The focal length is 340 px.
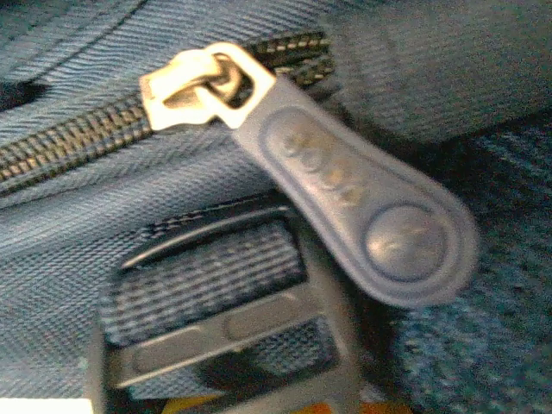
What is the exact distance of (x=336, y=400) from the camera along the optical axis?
0.193 ft

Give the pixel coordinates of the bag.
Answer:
(78, 233)

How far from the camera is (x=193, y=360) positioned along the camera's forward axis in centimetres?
6.7

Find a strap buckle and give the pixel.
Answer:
[224, 328]
